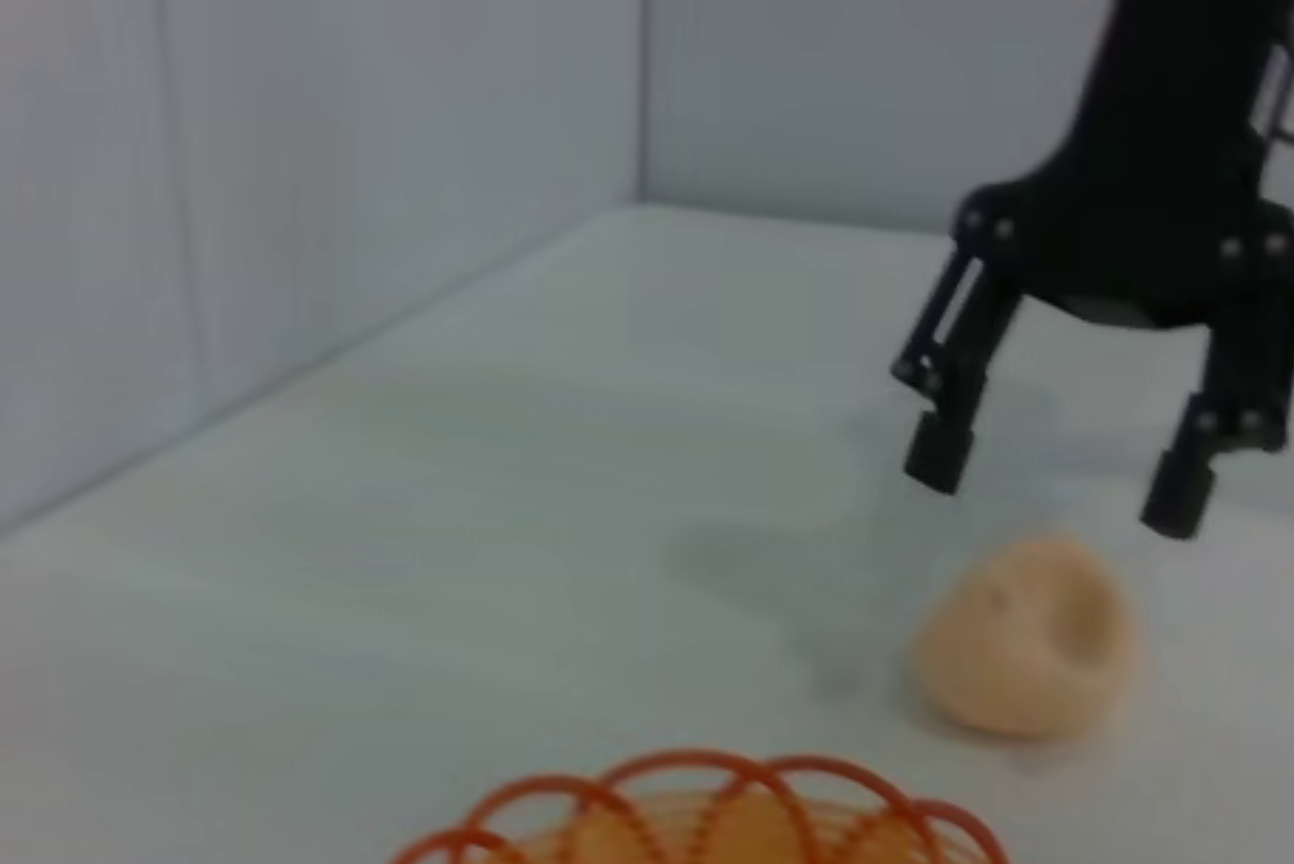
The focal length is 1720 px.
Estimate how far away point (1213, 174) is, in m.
0.42
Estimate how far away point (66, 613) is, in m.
0.56
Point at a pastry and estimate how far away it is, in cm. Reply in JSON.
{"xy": [1020, 638], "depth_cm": 47.3}
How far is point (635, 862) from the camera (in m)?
0.38
